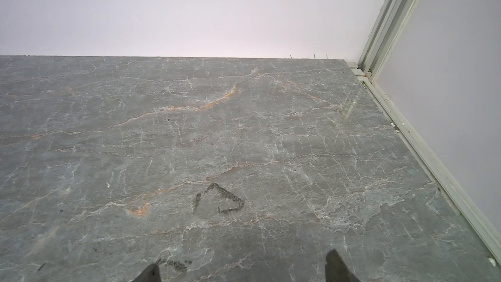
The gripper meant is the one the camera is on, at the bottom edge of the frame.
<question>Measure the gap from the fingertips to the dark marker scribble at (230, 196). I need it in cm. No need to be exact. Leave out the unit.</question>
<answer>10</answer>
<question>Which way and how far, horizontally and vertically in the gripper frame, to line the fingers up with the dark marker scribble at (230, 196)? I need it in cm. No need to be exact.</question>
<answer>left: 1 / down: 3</answer>
